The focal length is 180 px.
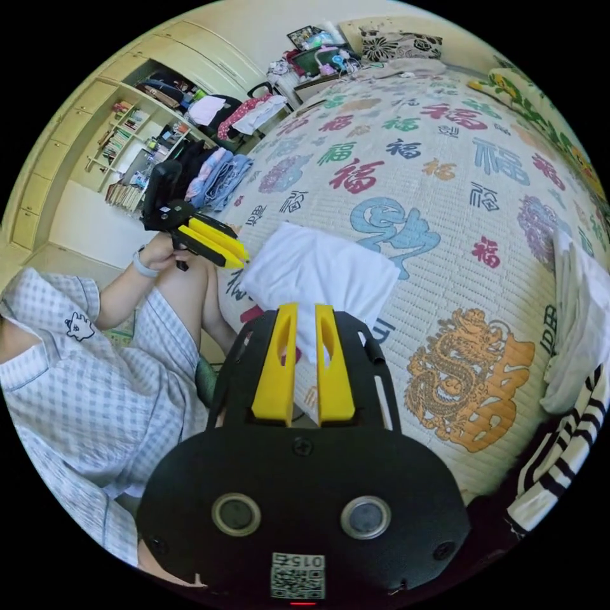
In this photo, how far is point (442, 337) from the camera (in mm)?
176

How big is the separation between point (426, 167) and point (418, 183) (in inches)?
2.08

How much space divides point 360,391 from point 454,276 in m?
0.224

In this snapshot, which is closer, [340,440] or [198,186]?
[340,440]

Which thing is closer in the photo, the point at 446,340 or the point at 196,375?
the point at 446,340

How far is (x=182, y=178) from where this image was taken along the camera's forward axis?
442 millimetres

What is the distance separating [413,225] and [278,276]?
22.7 cm

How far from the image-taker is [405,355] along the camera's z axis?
7.73 inches

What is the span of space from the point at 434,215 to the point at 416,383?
244mm

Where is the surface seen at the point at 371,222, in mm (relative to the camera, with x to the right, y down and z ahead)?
(112, -139, 261)

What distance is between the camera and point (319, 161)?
1.217ft

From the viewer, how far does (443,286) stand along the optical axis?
0.621ft

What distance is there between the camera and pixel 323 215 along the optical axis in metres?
0.316

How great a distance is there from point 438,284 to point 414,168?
23.6 cm

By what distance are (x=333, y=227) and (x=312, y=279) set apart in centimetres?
11.9

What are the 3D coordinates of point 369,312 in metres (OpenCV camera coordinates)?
(0.089, 0.008, 0.229)

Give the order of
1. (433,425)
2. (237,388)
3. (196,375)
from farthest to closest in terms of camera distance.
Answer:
(196,375)
(433,425)
(237,388)

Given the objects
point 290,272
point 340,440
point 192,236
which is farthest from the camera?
point 290,272

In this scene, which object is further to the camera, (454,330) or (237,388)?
(454,330)

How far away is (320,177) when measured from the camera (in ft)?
1.148

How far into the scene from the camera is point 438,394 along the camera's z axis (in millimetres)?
162

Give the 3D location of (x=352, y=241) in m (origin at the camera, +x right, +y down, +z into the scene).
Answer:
(0.080, -0.108, 0.273)

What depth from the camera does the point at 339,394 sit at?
0.212 ft
